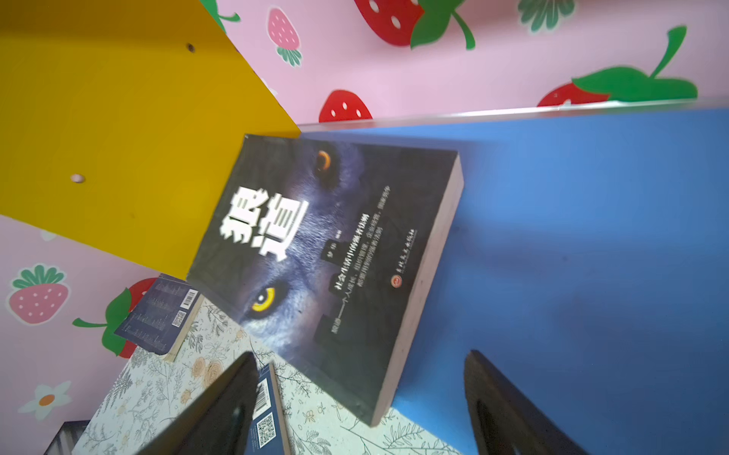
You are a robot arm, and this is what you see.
Is the wolf-cover book located at (323,243) out past 3 inches from the camera?
A) No
B) Yes
Answer:
B)
Distance from point (188,363) to the wolf-cover book located at (323,243)?
A) 16.6 inches
B) 7.7 inches
Answer:
A)
Depth of point (389,48) from the viewer?
A) 9.0 inches
B) 27.2 inches
C) 47.2 inches
D) 15.6 inches
Answer:
D)
